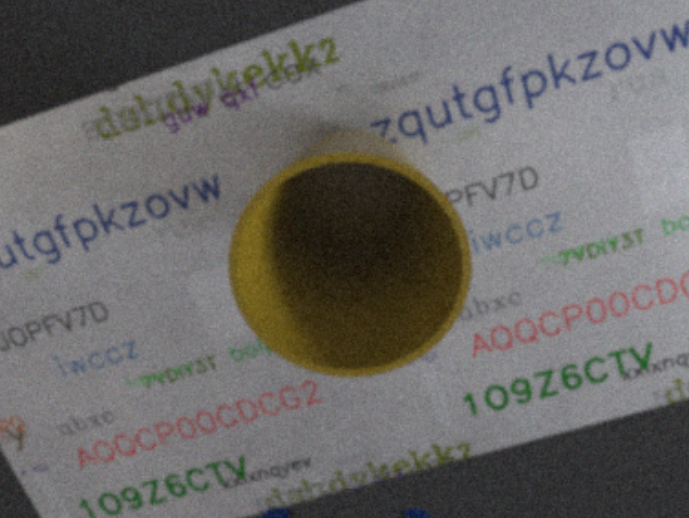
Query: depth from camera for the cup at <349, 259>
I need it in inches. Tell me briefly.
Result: Close to 11.0 in.
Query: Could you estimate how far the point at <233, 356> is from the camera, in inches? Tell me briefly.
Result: I'd say 12.8 in.
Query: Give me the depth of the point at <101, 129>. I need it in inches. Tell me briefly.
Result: 11.1 in from the camera.
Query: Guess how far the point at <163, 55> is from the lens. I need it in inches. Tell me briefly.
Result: Looks like 10.5 in.
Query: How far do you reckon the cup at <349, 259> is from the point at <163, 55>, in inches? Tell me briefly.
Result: The distance is about 4.8 in.
